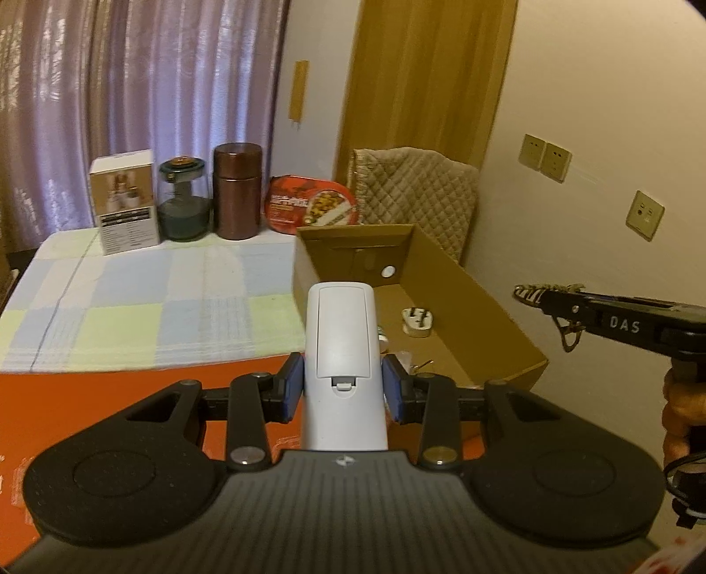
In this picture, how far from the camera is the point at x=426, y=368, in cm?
It's 47.4 centimeters away.
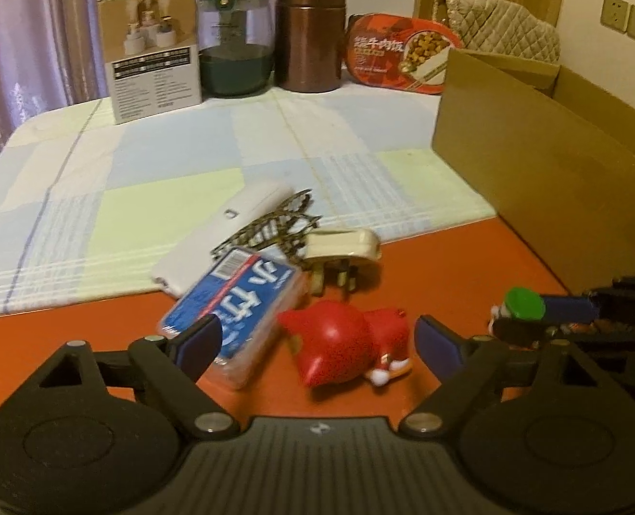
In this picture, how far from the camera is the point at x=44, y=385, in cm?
It's 6.5 centimeters away.
